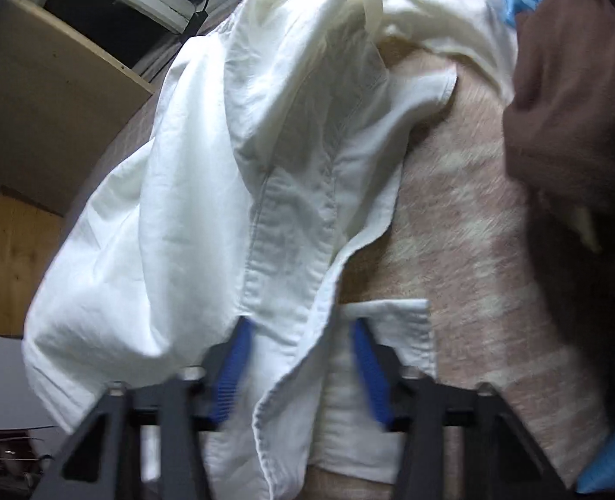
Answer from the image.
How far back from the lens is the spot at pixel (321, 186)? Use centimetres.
~11.7 cm.
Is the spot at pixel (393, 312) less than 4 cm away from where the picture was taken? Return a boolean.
False
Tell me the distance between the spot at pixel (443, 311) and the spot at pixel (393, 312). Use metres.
~0.021 m.
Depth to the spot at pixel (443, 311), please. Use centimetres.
~9.3 cm.
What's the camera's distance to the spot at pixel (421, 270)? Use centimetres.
~10.0 cm.
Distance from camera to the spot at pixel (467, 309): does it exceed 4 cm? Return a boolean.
True
